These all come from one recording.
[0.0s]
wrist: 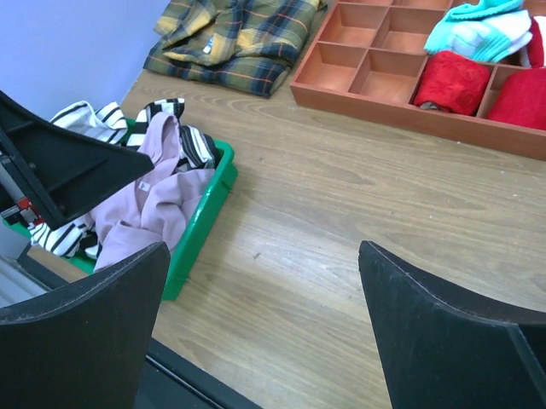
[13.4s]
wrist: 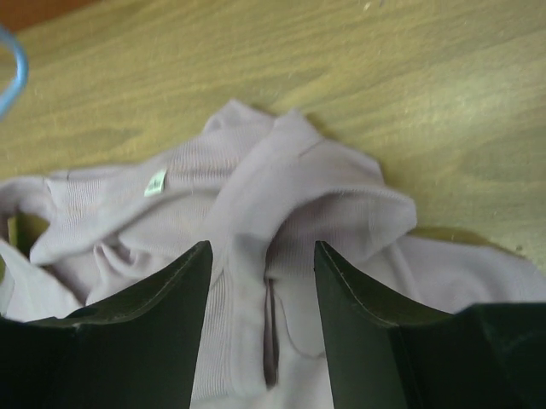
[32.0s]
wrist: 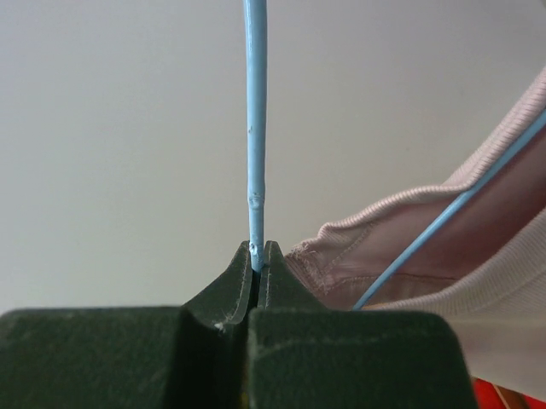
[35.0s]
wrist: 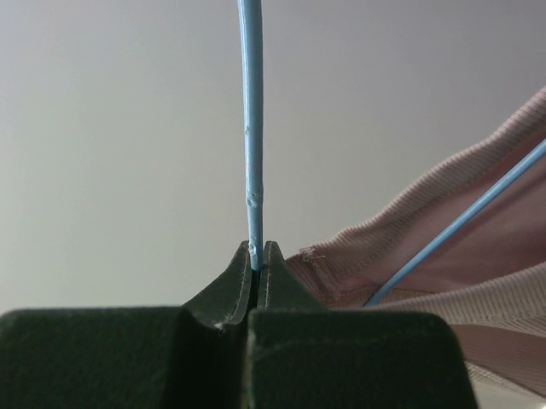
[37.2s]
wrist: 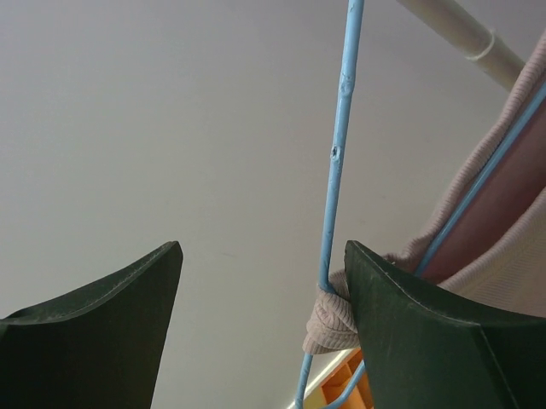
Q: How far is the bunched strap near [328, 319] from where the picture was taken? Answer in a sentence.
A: The depth is 13.8 centimetres.
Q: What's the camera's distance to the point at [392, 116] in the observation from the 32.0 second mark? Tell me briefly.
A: Close to 39.6 centimetres.
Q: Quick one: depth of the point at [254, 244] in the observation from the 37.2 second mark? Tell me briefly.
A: About 44.2 centimetres from the camera.
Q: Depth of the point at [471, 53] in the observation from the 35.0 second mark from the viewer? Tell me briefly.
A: Roughly 23.6 centimetres from the viewpoint.
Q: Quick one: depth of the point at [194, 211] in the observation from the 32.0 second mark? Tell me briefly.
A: Approximately 44.4 centimetres.
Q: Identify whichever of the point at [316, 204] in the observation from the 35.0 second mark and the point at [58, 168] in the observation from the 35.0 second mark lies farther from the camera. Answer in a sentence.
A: The more distant is the point at [58, 168] in the observation from the 35.0 second mark.
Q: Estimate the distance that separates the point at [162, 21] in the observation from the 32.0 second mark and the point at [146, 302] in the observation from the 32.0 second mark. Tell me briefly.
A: Looks like 42.9 centimetres.
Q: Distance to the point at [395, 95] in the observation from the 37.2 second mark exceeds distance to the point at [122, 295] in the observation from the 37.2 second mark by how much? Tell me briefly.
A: 26.8 centimetres.
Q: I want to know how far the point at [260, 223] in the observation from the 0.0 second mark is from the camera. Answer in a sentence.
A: That's 48.6 centimetres.
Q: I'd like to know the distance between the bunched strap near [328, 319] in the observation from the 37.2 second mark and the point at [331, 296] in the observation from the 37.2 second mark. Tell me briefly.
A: ~1.0 centimetres
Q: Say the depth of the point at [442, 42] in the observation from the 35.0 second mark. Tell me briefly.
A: About 23.4 centimetres.
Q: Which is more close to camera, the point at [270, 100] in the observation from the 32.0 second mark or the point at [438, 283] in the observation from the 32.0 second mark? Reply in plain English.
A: The point at [438, 283] in the observation from the 32.0 second mark, I think.
